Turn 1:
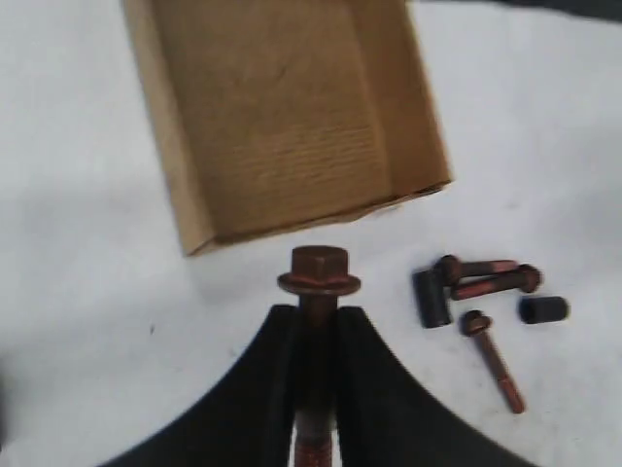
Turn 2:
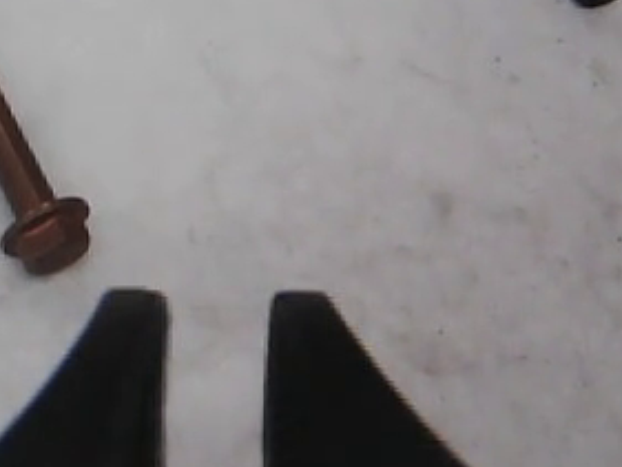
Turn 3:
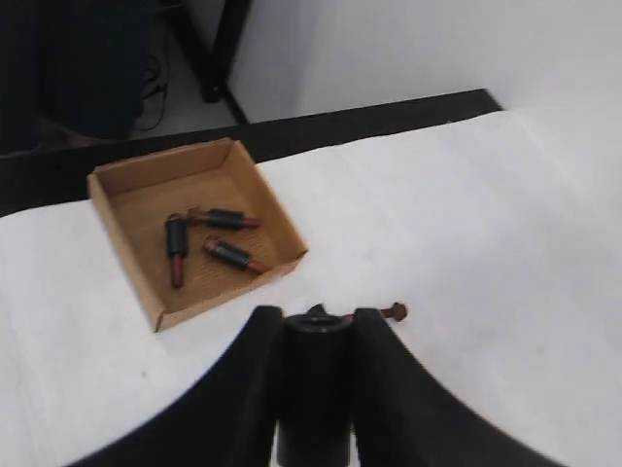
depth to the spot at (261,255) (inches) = 20
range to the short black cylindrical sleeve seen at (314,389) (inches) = 4
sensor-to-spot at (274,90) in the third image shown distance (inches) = 56
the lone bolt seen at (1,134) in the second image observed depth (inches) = 9
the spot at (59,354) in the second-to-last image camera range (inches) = 9
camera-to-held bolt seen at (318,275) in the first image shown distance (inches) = 4
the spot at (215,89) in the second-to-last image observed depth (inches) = 11
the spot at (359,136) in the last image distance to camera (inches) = 28
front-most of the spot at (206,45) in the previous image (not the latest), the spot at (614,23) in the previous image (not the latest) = spot at (206,45) in the previous image (not the latest)
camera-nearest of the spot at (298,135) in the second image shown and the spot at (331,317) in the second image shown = spot at (331,317) in the second image shown
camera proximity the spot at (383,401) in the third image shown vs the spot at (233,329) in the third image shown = spot at (383,401) in the third image shown
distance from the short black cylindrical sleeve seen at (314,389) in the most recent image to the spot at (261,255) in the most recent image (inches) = 16
